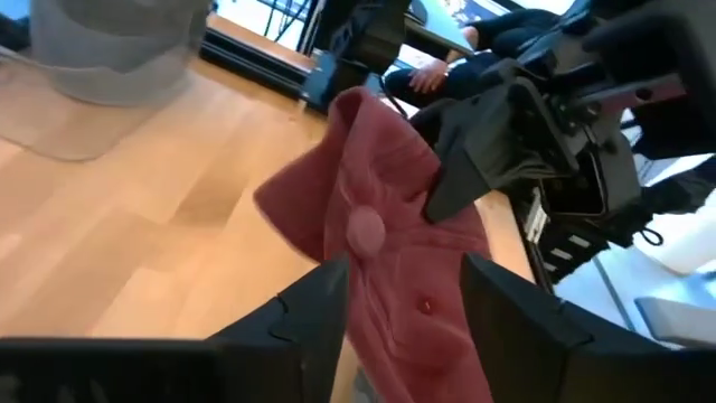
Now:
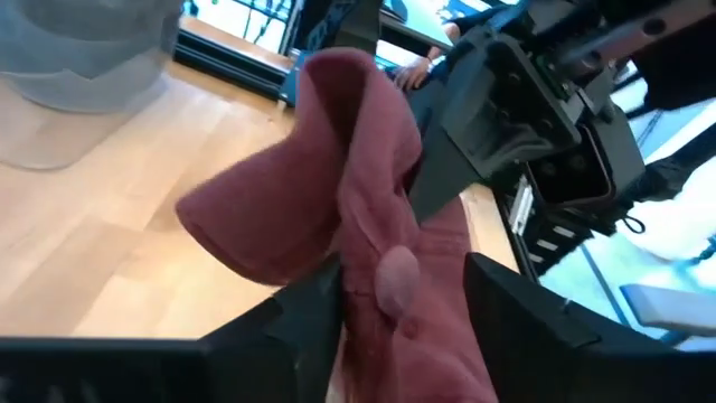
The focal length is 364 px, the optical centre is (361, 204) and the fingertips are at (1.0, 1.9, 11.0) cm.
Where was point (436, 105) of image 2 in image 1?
[463, 126]
